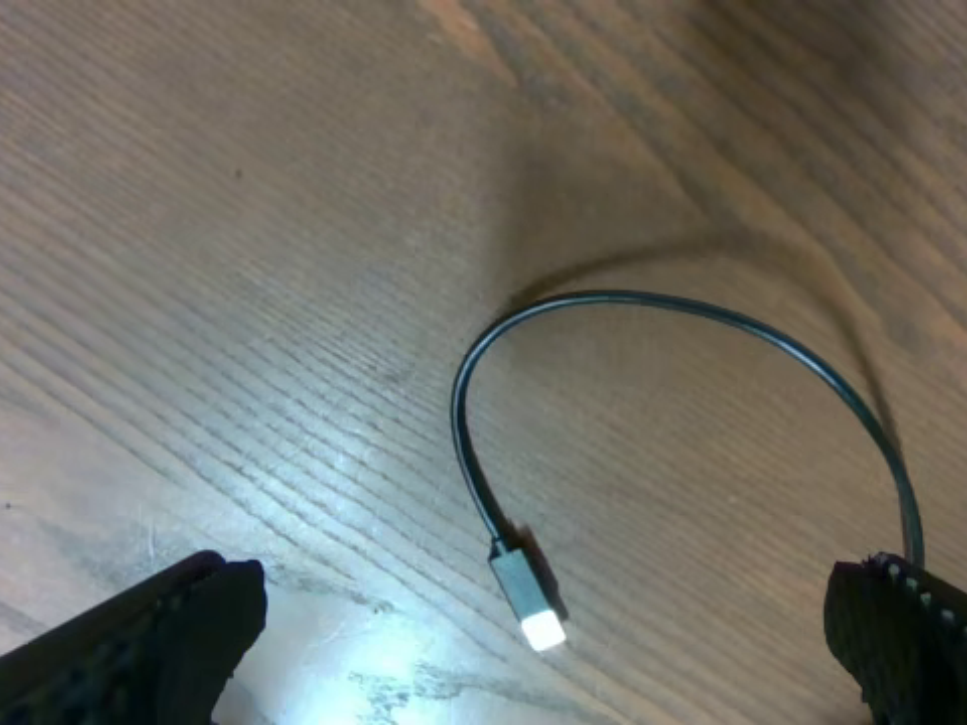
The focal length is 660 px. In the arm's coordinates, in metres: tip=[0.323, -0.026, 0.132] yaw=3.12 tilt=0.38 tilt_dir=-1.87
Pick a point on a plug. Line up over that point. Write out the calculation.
Plug: pixel (524, 576)
Going straight down, the gripper lands at: (502, 421)
Offset right in the image ≈ 0.008 m
Offset up in the image ≈ -0.057 m
Image right, in the arm's axes = (cos(yaw), sin(yaw)) = (cos(3.12), sin(3.12)) = (-1.000, 0.022)
Image up, in the arm's axes = (-sin(yaw), cos(yaw)) = (-0.022, -1.000)
Move = offset right * image right + offset up * image up = 0.008 * (-1.000, 0.022) + (-0.057) * (-0.022, -1.000) = (-0.007, 0.057) m
New position = tip + move = (0.323, -0.026) + (-0.007, 0.057) = (0.316, 0.031) m
Distance to move = sqrt((-0.007)^2 + 0.057^2) = 0.057 m
Lined up before moving (within 0.02 m)? 0.057 >= 0.02, so no
